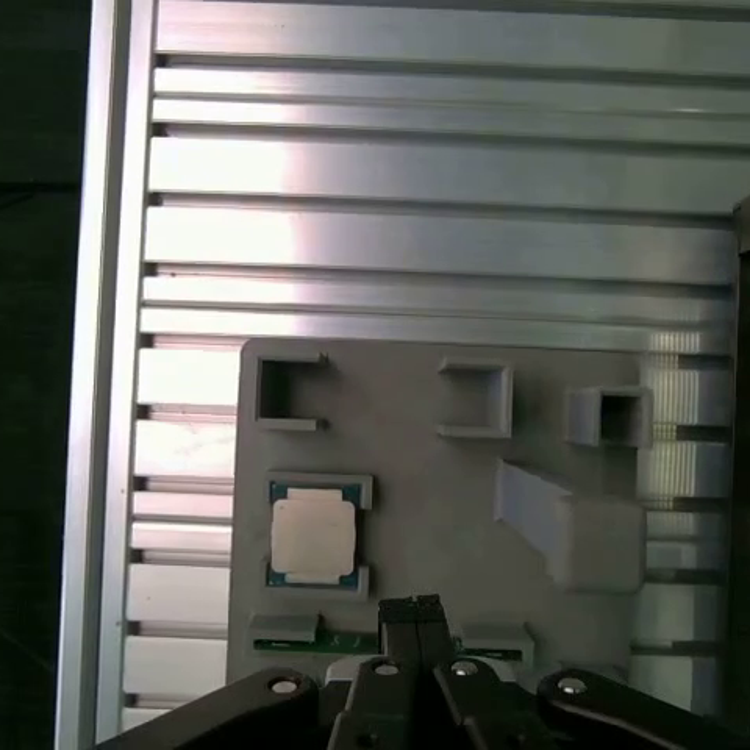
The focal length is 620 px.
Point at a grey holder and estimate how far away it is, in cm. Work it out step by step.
Location: (608, 414)
Endpoints: (566, 417), (652, 417)
Span in the image = 652 - 566 = 86 px
Physical span ~ 4.4 cm
Depth = focal length * physical span / span in the image = 620 * 4.4 / 86 = 31.7 cm
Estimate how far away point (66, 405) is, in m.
1.188
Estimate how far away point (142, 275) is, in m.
0.349
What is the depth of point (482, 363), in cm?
29.9
